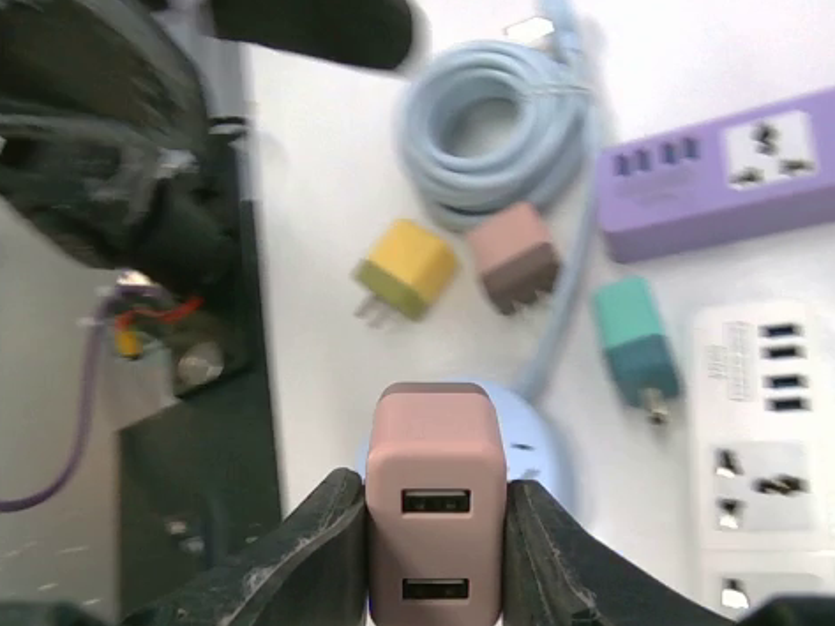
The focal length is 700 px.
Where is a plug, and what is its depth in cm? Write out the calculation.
Pixel: (438, 535)
Endpoints: (368, 509), (505, 509)
Apparent size = 505 - 368 = 137 px
Actual size ≈ 2.5 cm
Distance from the camera = focal length × actual size / apparent size = 700 × 2.5 / 137 = 12.8 cm
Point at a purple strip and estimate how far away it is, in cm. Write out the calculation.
Pixel: (807, 154)
Endpoints: (780, 101), (813, 223)
Apparent size = √((813 - 780)² + (223 - 101)²) = 126 px
Actual size ≈ 5.6 cm
Distance from the camera = focal length × actual size / apparent size = 700 × 5.6 / 126 = 31.1 cm
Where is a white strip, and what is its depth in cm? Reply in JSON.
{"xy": [767, 452], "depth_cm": 26.2}
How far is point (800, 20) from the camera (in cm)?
34.6
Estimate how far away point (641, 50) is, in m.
0.385
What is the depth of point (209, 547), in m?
0.407
